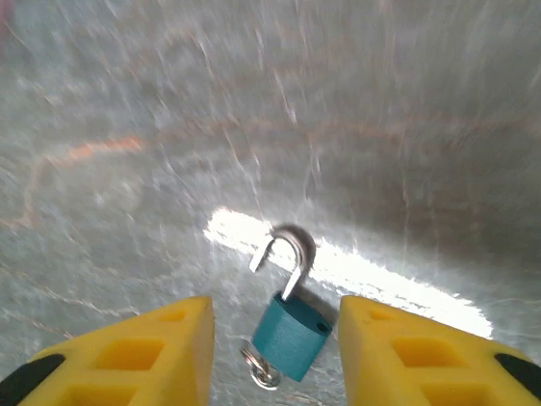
Current distance from fingertips to the padlock at pixel <291, 334>, in meters?
0.048 meters
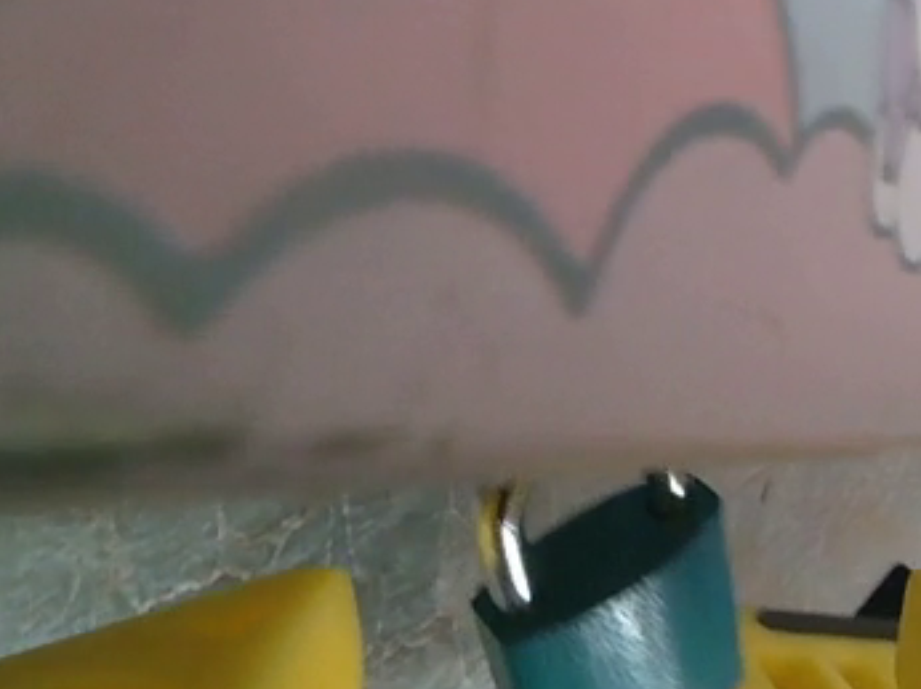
Current distance from fingertips to the padlock at pixel <616, 645>, in meters?
0.003 meters
